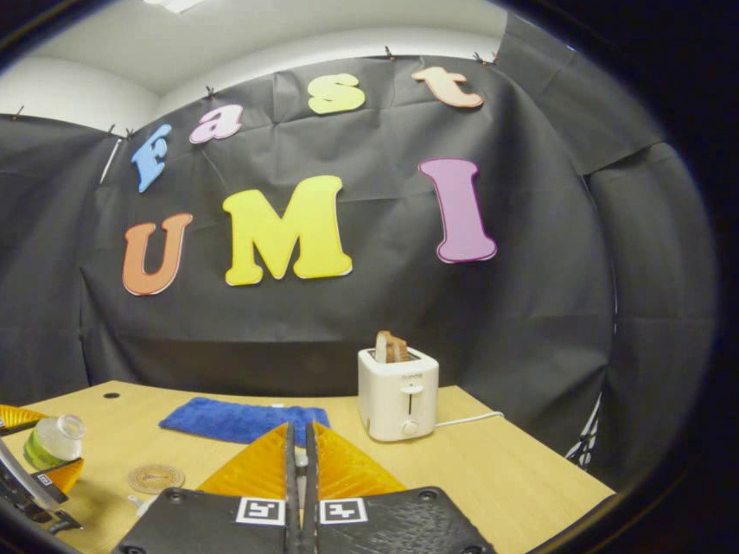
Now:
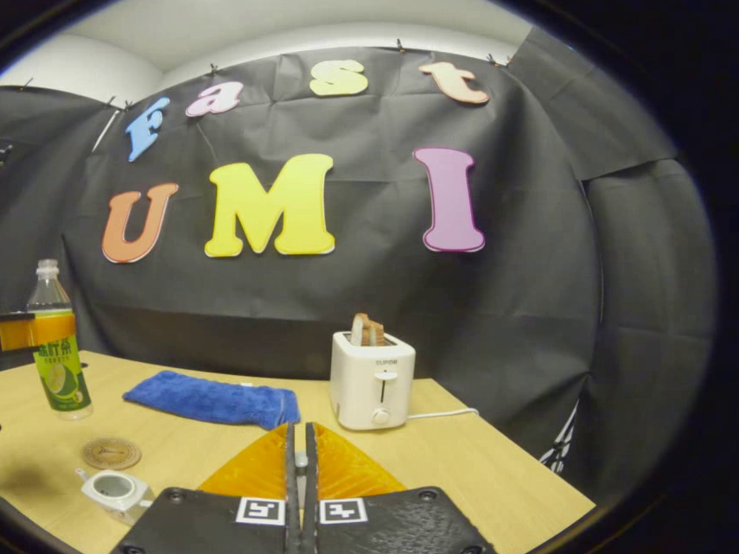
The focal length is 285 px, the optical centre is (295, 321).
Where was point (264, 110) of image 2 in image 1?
[267, 133]
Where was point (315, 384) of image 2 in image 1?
[344, 400]
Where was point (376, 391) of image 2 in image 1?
[403, 404]
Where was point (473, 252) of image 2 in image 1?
[486, 260]
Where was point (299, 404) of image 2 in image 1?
[330, 422]
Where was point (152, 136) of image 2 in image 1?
[159, 165]
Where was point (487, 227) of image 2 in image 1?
[497, 234]
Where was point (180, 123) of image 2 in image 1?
[185, 150]
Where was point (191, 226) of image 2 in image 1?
[209, 256]
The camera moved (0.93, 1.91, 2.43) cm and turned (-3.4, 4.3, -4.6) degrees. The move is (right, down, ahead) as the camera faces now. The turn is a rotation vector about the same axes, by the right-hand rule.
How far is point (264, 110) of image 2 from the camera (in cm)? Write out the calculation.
Same point in image 1: (267, 133)
Lens distortion: too large to triangulate
Estimated depth ≈ 67.5 cm
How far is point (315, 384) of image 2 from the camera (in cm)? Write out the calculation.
Same point in image 1: (344, 400)
Lens distortion: too large to triangulate
Estimated depth ≈ 72.5 cm
